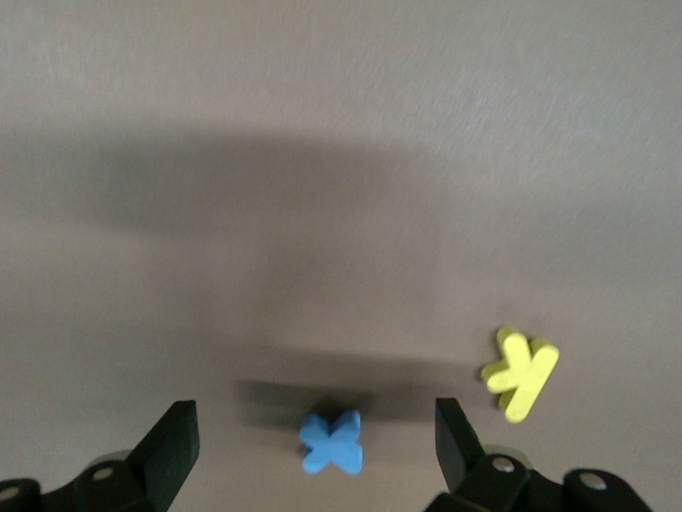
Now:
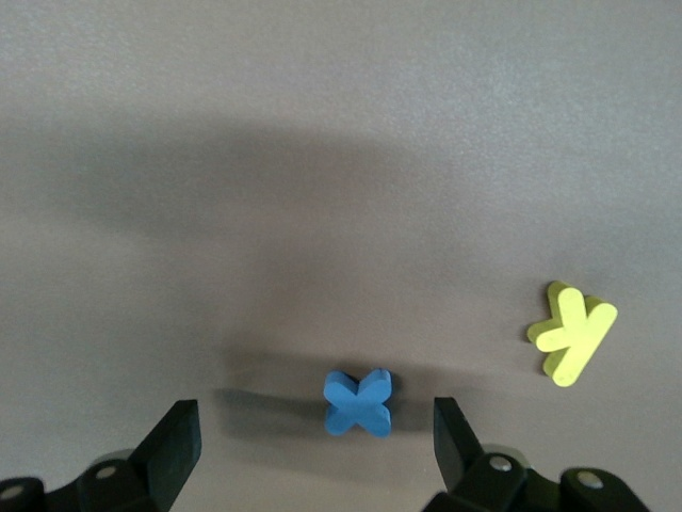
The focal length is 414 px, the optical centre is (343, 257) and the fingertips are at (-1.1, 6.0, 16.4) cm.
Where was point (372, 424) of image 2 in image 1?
[345, 460]
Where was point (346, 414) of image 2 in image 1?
[321, 452]
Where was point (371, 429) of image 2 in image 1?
[344, 465]
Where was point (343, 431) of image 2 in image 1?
[319, 467]
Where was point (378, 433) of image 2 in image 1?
[351, 468]
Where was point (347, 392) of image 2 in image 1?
[321, 432]
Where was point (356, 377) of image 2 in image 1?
[330, 417]
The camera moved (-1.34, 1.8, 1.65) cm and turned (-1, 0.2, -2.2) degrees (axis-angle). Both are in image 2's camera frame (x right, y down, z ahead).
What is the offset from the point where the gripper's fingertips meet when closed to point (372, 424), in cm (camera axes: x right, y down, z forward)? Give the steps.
Match in image 1: (345, 460)
Lens distortion: small
Corrected for the turn = (345, 460) rotated by (1, -0.2, 2.2) degrees = (336, 451)
Parallax in x = 336 - 372 = -36 px
Pixels from centre = 336 - 343 = -7 px
Depth = (focal length * move right - pixels from centre * move ahead) / parallax = (414 * (-1.34) - (-7) * 1.65) / (-36) = (-554.76 - (-11.55)) / (-36) = -543.21 / (-36) = 15.1 cm
Right of the camera = (x - centre x) * depth / focal length = (372 - 343) * 15.1 / 414 = 1.1 cm
Down from the camera = (y - centre y) * depth / focal length = (424 - 257) * 15.1 / 414 = 6.1 cm
Offset = (right, down, depth) - fingertips = (1.1, 6.1, 15.1) - (-1.1, 6.0, 16.4) = (2.2, 0.1, -1.3) cm
Would closing now pinch that exact spot? maybe
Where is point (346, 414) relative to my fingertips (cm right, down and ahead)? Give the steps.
Match in image 1: (321, 452)
Lens distortion: small
Corrected for the turn = (321, 452) rotated by (1, -0.2, 2.2) degrees = (312, 442)
Parallax in x = 312 - 346 = -34 px
Pixels from centre = 312 - 343 = -31 px
Depth = (focal length * move right - pixels from centre * move ahead) / parallax = (414 * (-1.34) - (-31) * 1.65) / (-34) = (-554.76 - (-51.15)) / (-34) = -503.61 / (-34) = 14.8 cm
Right of the camera = (x - centre x) * depth / focal length = (346 - 343) * 14.8 / 414 = 0.1 cm
Down from the camera = (y - centre y) * depth / focal length = (414 - 257) * 14.8 / 414 = 5.6 cm
Offset = (right, down, depth) - fingertips = (0.1, 5.6, 14.8) - (-1.1, 6.0, 16.4) = (1.2, -0.4, -1.6) cm
Would closing now pinch that exact spot? yes
